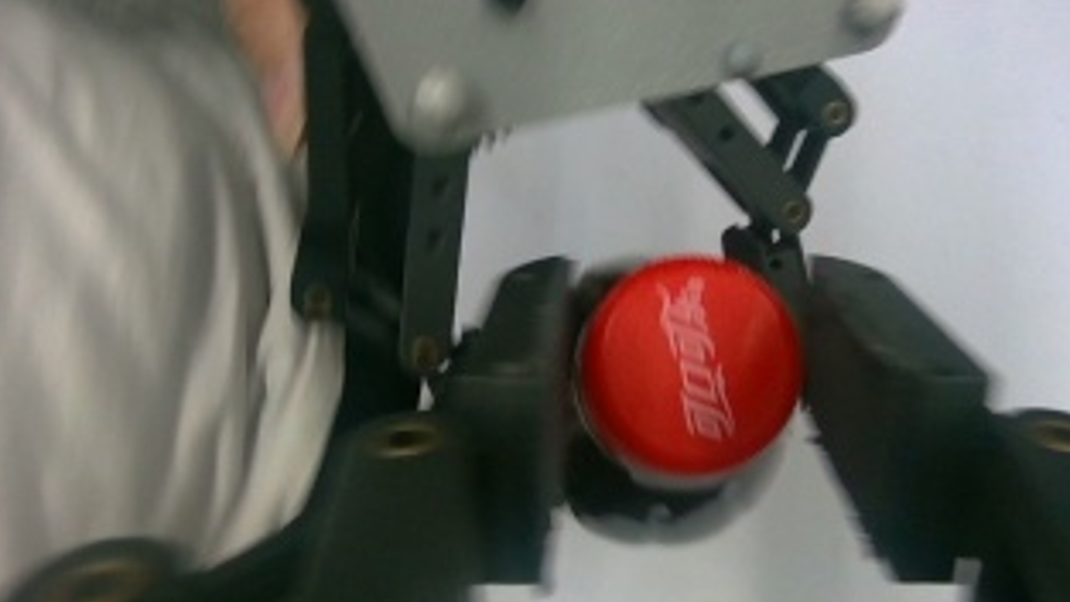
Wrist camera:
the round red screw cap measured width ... 1.1 in.
